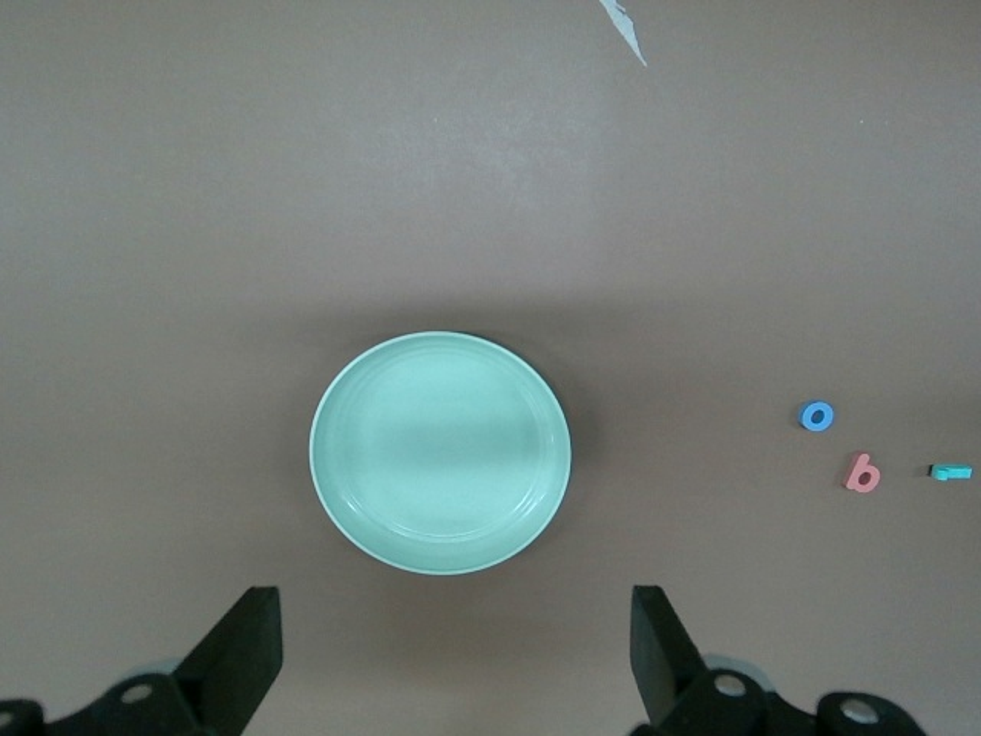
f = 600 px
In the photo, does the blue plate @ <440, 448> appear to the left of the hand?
Yep
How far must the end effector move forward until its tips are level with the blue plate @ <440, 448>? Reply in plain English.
Looking down the gripper's axis, the fingertips are behind the blue plate @ <440, 448> by 12.2 inches.
